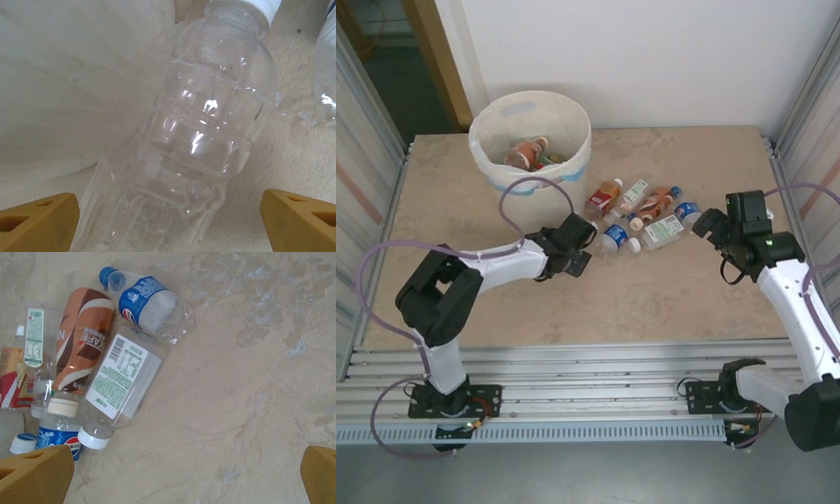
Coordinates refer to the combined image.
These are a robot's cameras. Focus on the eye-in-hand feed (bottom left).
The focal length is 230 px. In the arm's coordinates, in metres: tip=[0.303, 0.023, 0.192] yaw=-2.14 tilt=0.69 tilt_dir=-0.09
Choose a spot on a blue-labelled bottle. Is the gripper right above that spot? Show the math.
Blue-labelled bottle: at (146, 302)
Going straight down, the gripper lands at: (244, 424)
Error right in the picture ≈ -0.100 m
Error up in the picture ≈ 0.138 m
Picture right, in the arm's axes = (cos(yaw), sin(yaw)) = (cos(-2.14), sin(-2.14)) = (-0.539, -0.842)
Picture up, in the arm's axes = (-sin(yaw), cos(yaw)) = (0.842, -0.539)
Move = error right × picture right + error up × picture up = -0.100 × (-0.539, -0.842) + 0.138 × (0.842, -0.539) = (0.170, 0.010) m
New position = tip + move = (0.303, 0.023) + (0.170, 0.010) = (0.473, 0.033) m
Length of the move = √(0.170² + 0.010²) = 0.170 m
Lined up (within 0.02 m)? 0.170 ≥ 0.02, so no
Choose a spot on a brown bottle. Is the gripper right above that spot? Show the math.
Brown bottle: at (84, 340)
Going straight down, the gripper lands at: (244, 424)
Error right in the picture ≈ -0.178 m
Error up in the picture ≈ 0.098 m
Picture right, in the arm's axes = (cos(yaw), sin(yaw)) = (cos(-2.14), sin(-2.14)) = (-0.539, -0.842)
Picture up, in the arm's axes = (-sin(yaw), cos(yaw)) = (0.842, -0.539)
Move = error right × picture right + error up × picture up = -0.178 × (-0.539, -0.842) + 0.098 × (0.842, -0.539) = (0.178, 0.097) m
New position = tip + move = (0.303, 0.023) + (0.178, 0.097) = (0.481, 0.120) m
Length of the move = √(0.178² + 0.097²) = 0.203 m
Lined up (within 0.02 m)? 0.203 ≥ 0.02, so no
